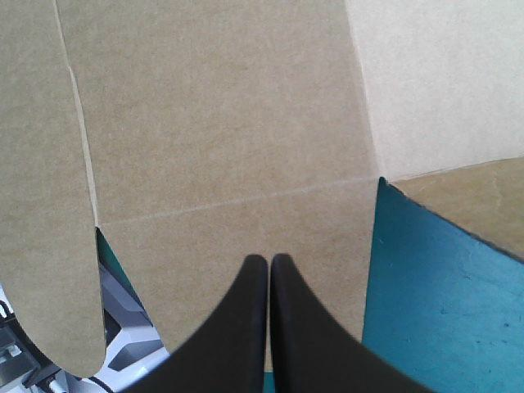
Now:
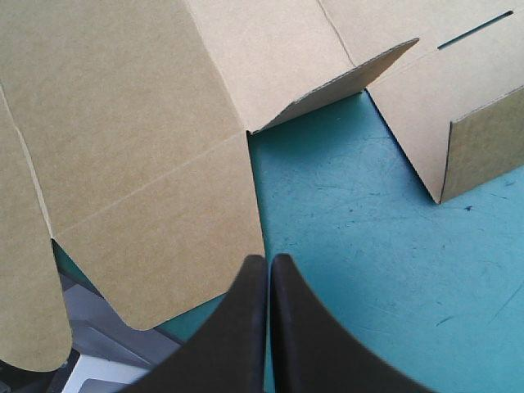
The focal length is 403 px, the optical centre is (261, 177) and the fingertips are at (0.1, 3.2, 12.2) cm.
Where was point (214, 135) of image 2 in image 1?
[327, 169]
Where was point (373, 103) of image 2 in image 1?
out of view
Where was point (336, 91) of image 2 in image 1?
out of view
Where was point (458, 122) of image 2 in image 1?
out of view
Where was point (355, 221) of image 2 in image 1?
[508, 342]
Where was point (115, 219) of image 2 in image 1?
[172, 231]
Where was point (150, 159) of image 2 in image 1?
[229, 169]
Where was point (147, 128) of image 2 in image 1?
[233, 124]
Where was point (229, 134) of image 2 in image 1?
[352, 175]
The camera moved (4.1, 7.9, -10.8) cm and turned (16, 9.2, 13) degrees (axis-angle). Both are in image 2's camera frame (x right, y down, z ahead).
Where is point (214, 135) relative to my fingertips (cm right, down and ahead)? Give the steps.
In image 1: (327, 169)
Lens distortion: small
Corrected for the turn = (327, 169) rotated by (-16, -9.2, -13) degrees = (272, 275)
Shift in y = 275 − 135 = 140 px
Pixels from centre = 275 − 177 = 98 px
Depth = (focal length × move down − pixels from centre × move ahead) / shift = (403 × 7.9 − 98 × (-10.8)) / 140 = (3183.7 − (-1058.4)) / 140 = 4242.1 / 140 = 30.3 cm
Right of the camera = (x − centre x) × depth / focal length = (214 − 261) × 30.3 / 403 = -3.5 cm
Down from the camera = (y − centre y) × depth / focal length = (135 − 177) × 30.3 / 403 = -3.2 cm
From the fingertips = (right, down, depth) − fingertips = (-3.5, -3.2, 30.3) − (0.1, 3.2, 12.2) = (-3.6, -6.4, 18.1) cm
Between the fingers? no
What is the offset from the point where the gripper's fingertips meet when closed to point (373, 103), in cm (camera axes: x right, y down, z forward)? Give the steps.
In image 1: out of view, so can't triangulate
Depth ≈ 31.4 cm
Right of the camera = (x − centre x) × depth / focal length = (373 − 261) × 31.4 / 403 = 8.7 cm
Down from the camera = (y − centre y) × depth / focal length = (103 − 177) × 31.4 / 403 = -5.8 cm
From the fingertips = (right, down, depth) − fingertips = (8.7, -5.8, 31.4) − (0.1, 3.2, 12.2) = (8.6, -9.0, 19.2) cm
Between the fingers? no
